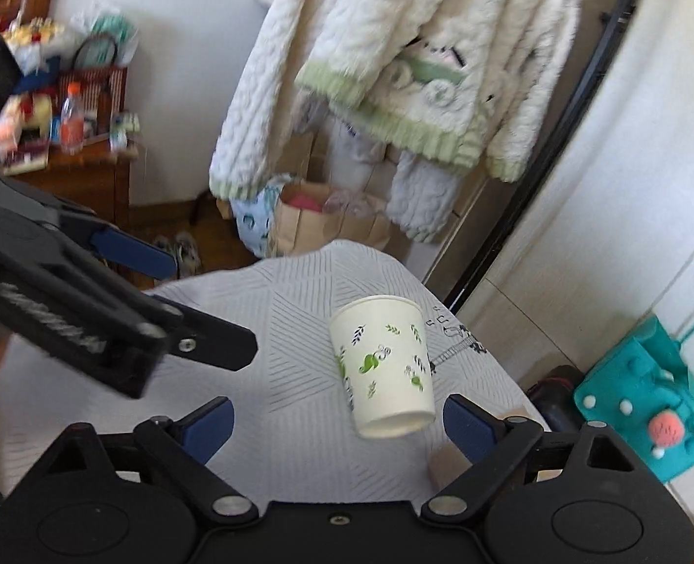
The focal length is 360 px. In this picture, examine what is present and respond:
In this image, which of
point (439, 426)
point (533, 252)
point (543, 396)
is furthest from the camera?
point (533, 252)

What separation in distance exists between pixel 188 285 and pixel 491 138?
2.231ft

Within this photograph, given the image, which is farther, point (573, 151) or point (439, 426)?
point (573, 151)

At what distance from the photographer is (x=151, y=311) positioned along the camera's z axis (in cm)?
9.7

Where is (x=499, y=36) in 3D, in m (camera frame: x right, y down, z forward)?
(0.262, -0.431, 0.485)

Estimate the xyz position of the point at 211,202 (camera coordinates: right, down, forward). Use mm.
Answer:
(-556, -339, 1421)

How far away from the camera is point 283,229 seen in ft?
3.03

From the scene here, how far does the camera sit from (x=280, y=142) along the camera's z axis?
802 millimetres

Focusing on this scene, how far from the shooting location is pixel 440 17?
1.404ft

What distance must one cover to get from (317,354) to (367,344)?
0.194 feet

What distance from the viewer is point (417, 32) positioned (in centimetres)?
43.3

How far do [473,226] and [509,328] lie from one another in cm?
35.2

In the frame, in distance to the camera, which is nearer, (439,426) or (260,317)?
(439,426)

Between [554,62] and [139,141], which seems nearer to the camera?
[554,62]

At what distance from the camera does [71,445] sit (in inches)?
2.46

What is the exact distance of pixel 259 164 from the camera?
0.79 meters

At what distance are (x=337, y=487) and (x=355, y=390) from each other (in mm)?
63

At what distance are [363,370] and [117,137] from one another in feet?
2.95

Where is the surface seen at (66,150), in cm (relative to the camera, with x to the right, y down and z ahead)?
(-68.0, -34.7, 65.6)

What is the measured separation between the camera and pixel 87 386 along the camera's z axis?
0.599 ft

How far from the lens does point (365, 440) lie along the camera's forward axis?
0.753 ft

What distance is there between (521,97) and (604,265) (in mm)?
390

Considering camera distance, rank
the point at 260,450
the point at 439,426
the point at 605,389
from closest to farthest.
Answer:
the point at 260,450, the point at 439,426, the point at 605,389
